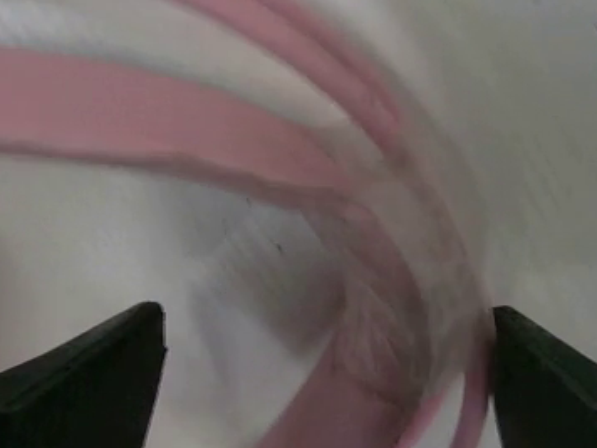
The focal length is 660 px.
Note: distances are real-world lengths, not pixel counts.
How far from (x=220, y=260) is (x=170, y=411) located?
0.183 ft

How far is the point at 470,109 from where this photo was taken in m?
0.14

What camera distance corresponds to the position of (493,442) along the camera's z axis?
0.602 feet

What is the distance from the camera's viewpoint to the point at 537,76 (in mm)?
132

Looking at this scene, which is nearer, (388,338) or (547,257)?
(388,338)

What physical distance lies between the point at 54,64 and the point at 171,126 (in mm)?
31

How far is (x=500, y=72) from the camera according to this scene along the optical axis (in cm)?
13.2

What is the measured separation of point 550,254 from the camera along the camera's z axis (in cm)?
15.1

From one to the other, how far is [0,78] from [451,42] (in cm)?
8.8

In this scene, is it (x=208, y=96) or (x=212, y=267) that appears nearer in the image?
(x=208, y=96)

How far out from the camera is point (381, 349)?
0.406 feet

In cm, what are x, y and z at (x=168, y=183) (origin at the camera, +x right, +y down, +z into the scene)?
(-3.0, -0.9, 15.5)

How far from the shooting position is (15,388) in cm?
9.6

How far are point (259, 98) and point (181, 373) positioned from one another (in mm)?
84

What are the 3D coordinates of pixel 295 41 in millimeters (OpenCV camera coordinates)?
(0, -36, 131)

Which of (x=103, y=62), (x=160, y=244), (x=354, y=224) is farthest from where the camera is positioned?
(x=160, y=244)

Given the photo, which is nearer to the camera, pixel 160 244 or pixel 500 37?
pixel 500 37

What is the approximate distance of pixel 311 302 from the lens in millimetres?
166

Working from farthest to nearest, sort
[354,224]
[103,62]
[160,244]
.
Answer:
[160,244] > [103,62] > [354,224]

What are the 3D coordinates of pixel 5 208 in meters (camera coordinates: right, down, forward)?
(-0.070, -0.004, 0.163)

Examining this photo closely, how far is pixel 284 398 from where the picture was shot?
0.603 feet

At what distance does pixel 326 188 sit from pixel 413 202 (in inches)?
0.97
